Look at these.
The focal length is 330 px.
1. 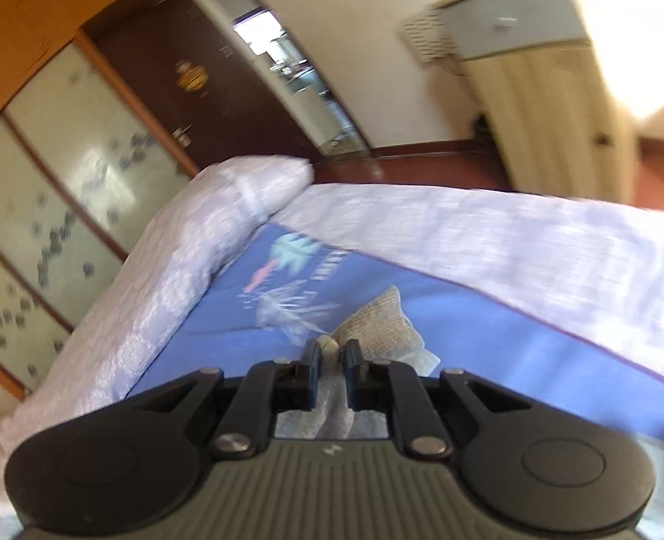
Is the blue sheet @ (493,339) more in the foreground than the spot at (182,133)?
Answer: Yep
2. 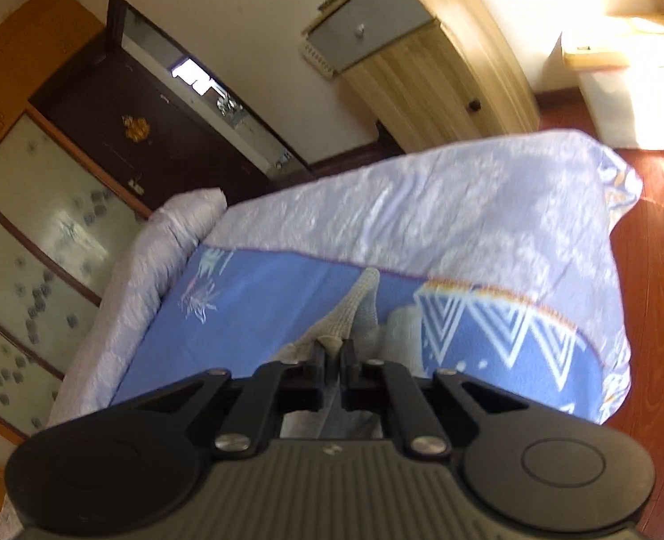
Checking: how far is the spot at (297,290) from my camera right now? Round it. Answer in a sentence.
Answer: The spot at (297,290) has a depth from the camera of 0.4 m.
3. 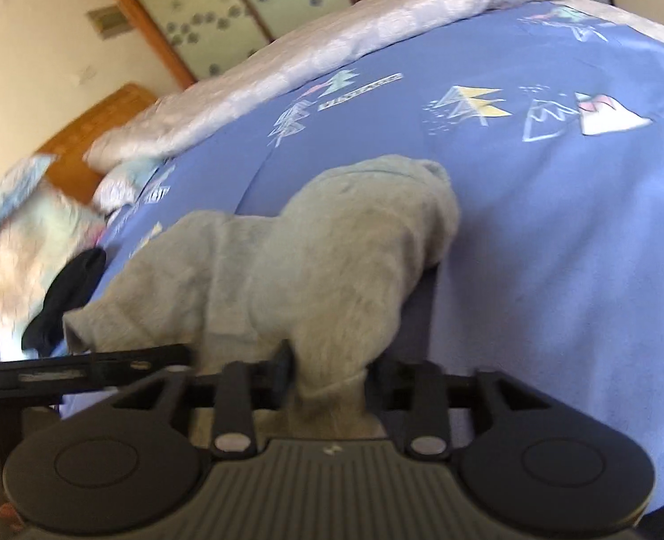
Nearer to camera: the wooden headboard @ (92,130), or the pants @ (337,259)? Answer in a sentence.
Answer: Between the wooden headboard @ (92,130) and the pants @ (337,259), the one that comes first in depth is the pants.
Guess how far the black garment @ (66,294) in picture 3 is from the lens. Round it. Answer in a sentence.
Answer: The camera's distance to the black garment @ (66,294) in picture 3 comes out to 0.5 m.
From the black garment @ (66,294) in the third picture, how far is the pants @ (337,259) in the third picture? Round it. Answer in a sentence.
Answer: The real-world distance between the black garment @ (66,294) in the third picture and the pants @ (337,259) in the third picture is approximately 0.7 m.
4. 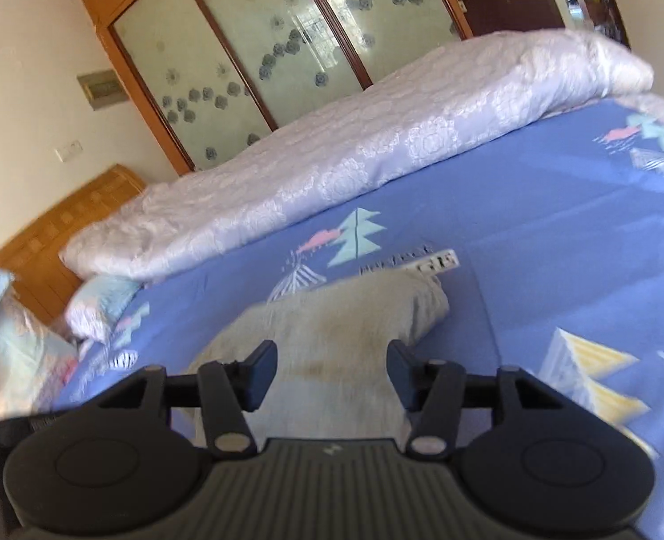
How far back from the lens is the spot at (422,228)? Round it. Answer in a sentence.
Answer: From the lens, the spot at (422,228) is about 0.5 m away.
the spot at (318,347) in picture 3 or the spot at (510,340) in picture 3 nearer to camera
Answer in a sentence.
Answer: In the comparison between the spot at (318,347) in picture 3 and the spot at (510,340) in picture 3, the closer to the camera is the spot at (318,347) in picture 3.
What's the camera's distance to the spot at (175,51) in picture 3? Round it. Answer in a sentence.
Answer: From the lens, the spot at (175,51) in picture 3 is about 1.8 m away.
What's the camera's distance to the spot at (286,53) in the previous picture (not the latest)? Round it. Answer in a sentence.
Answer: Along the camera's viewing axis, the spot at (286,53) in the previous picture (not the latest) is 0.9 m out.
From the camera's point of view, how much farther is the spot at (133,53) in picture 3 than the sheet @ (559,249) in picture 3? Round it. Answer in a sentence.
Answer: The front-to-back separation from the sheet @ (559,249) in picture 3 back to the spot at (133,53) in picture 3 is 1.4 m.
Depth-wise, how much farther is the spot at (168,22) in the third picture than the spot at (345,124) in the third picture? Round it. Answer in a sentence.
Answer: The front-to-back separation from the spot at (345,124) in the third picture back to the spot at (168,22) in the third picture is 1.2 m.
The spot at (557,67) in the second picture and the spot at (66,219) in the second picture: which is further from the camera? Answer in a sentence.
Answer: Checking the spot at (557,67) in the second picture against the spot at (66,219) in the second picture, the farther from the camera turns out to be the spot at (66,219) in the second picture.
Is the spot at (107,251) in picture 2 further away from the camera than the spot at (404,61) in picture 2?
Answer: Yep
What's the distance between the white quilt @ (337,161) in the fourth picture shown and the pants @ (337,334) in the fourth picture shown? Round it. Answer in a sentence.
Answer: distance from the white quilt @ (337,161) in the fourth picture shown to the pants @ (337,334) in the fourth picture shown is roughly 0.5 m
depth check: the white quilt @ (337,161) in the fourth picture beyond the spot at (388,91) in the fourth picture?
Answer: Nope
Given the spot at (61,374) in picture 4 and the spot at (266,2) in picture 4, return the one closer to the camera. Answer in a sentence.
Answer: Of the spot at (61,374) in picture 4 and the spot at (266,2) in picture 4, the shallower in depth is the spot at (61,374) in picture 4.
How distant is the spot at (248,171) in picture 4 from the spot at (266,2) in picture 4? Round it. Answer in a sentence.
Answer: The straight-line distance between the spot at (266,2) in picture 4 and the spot at (248,171) in picture 4 is 1.2 m.
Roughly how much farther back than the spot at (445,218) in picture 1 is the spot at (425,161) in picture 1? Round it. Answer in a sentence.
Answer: From the viewpoint, the spot at (425,161) in picture 1 is farther than the spot at (445,218) in picture 1 by approximately 1.1 m.
